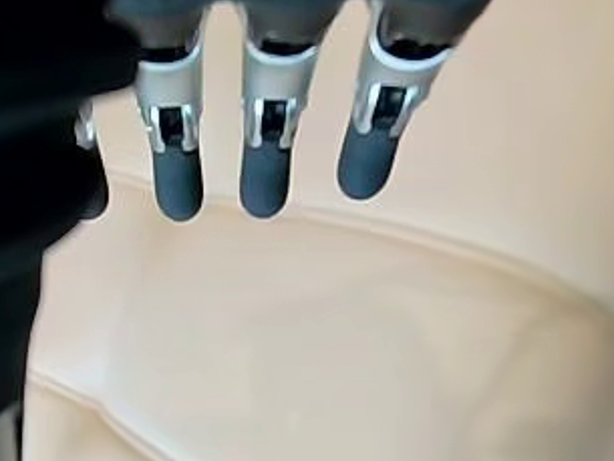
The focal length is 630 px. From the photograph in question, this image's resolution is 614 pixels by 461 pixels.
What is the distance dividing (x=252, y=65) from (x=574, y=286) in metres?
0.276

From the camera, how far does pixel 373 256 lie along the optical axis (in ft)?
1.258

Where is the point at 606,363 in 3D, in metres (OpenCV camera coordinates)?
(0.159, 0.076, 0.393)

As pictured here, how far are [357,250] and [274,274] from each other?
0.054 meters

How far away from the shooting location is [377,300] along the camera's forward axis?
37.3cm

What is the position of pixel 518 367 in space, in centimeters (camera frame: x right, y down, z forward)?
(10.6, 7.2, 35.7)

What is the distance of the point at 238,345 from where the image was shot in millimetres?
400

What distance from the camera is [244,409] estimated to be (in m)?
0.377

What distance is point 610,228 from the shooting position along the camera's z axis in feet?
1.265

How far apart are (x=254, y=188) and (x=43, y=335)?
382 millimetres

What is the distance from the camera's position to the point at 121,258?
490 mm

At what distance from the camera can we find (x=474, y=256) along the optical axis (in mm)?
369

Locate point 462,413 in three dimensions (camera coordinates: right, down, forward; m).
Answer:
(0.078, 0.095, 0.346)

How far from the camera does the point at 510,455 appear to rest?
13.70 inches

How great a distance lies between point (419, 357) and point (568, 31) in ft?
0.620

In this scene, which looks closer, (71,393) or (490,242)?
(490,242)

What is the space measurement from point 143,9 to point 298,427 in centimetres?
30.2

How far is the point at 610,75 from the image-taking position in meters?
0.396

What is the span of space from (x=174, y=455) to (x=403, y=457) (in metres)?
0.142
